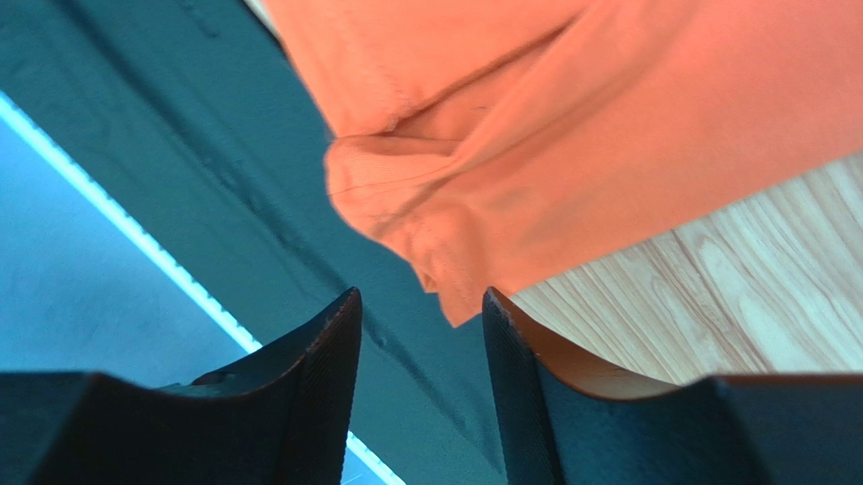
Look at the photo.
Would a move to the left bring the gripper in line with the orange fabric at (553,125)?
no

